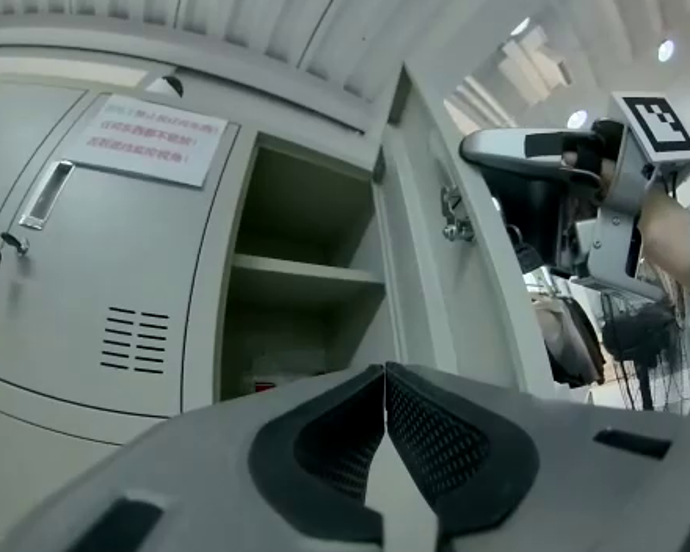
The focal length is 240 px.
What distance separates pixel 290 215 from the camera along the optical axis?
0.58 meters

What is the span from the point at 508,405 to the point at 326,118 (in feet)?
4.88

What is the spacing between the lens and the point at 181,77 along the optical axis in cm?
82.4

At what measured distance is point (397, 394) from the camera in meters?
0.10

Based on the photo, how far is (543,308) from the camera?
1.46m

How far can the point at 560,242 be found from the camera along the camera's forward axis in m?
0.15

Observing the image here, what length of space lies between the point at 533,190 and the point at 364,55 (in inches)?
55.27

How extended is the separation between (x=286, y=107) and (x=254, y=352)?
119.3cm

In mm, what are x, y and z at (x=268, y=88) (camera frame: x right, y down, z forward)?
(-423, -948, 995)

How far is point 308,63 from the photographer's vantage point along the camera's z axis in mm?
1025

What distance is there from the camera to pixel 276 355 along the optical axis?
0.61 meters

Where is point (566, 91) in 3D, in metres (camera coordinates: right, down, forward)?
(4.046, -3.365, 2.454)

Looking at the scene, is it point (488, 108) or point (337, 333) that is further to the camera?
point (488, 108)

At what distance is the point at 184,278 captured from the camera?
0.799 ft

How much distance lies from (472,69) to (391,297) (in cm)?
125.9

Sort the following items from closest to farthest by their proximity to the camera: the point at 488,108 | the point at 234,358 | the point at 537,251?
the point at 537,251, the point at 234,358, the point at 488,108

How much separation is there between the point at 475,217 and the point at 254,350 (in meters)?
0.59

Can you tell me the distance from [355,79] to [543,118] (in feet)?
15.46

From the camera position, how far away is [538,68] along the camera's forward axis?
7.507ft

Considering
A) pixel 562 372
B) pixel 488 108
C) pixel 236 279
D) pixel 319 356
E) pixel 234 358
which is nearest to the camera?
pixel 236 279

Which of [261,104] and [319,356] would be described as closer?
[319,356]

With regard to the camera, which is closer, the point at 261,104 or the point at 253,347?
the point at 253,347

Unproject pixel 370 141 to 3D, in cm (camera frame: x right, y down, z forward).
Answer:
(14.4, -81.6, 129.9)
